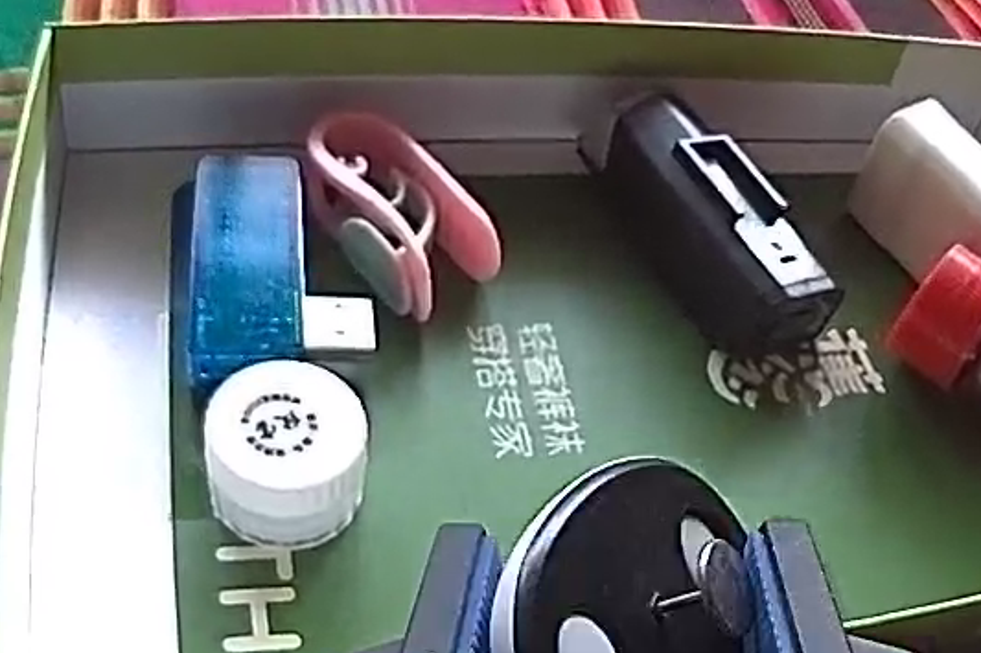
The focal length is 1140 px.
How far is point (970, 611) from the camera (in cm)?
16.7
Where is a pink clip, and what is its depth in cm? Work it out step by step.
Pixel: (385, 197)
Opposite edges: (343, 252), (442, 168)
Size in the image = √((442 − 343)² + (252 − 168)²) = 130 px
Actual size ≈ 2.7 cm
Depth = focal length × actual size ÷ size in the image = 1140 × 2.7 ÷ 130 = 23.7 cm
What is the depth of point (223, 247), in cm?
20.5
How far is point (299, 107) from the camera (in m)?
0.240
